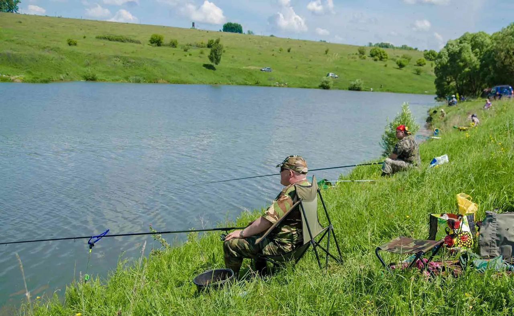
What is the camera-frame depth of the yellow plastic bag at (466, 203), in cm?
519.1
